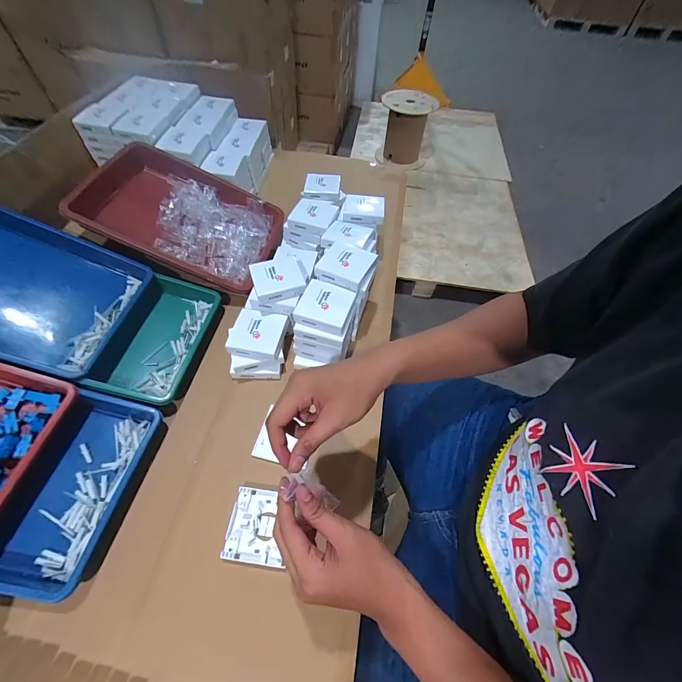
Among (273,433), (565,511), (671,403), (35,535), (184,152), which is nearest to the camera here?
(671,403)

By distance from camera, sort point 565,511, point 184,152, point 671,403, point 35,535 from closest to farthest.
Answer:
point 671,403 < point 565,511 < point 35,535 < point 184,152

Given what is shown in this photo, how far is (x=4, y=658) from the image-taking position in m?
0.358

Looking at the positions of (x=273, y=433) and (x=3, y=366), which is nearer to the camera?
(x=273, y=433)

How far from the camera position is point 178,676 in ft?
1.195

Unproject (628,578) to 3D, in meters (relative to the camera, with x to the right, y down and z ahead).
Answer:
(0.175, 0.144, 0.194)

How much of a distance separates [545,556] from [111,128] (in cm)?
97.2

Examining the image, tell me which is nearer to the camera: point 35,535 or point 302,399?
point 302,399

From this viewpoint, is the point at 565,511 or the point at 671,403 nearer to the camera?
the point at 671,403

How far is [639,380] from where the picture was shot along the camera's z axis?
0.762 feet

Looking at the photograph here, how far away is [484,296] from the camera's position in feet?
5.318

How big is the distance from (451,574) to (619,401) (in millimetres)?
270

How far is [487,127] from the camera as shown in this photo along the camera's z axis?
2.057 meters

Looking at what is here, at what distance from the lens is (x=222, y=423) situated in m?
0.527

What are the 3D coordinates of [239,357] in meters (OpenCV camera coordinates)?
(-0.170, 0.028, 0.537)

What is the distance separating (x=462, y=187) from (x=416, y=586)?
2188 millimetres

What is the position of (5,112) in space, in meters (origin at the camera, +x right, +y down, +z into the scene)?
(-1.894, -1.288, 1.809)

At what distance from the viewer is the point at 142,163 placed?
0.672 metres

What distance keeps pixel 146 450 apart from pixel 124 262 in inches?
13.35

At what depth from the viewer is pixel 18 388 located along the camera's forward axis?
17.85 inches

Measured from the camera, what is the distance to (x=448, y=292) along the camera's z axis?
163.6 centimetres

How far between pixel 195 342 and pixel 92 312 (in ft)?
0.546

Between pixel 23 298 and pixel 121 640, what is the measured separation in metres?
0.503
